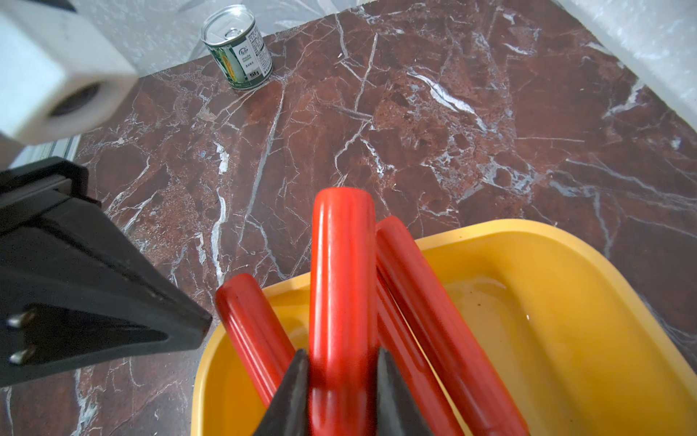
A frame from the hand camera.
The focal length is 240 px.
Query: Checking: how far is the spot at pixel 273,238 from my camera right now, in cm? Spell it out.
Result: twenty-five centimetres
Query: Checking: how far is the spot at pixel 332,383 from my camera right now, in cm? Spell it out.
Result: seven centimetres
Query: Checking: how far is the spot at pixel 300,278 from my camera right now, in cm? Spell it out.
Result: sixteen centimetres
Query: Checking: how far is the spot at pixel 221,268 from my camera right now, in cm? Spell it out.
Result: twenty-five centimetres
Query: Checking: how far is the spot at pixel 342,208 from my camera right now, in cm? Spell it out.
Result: nine centimetres
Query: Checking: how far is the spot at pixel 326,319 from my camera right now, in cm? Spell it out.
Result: eight centimetres
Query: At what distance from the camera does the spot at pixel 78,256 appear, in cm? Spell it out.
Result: ten centimetres
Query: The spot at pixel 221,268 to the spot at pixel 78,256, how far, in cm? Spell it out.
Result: sixteen centimetres
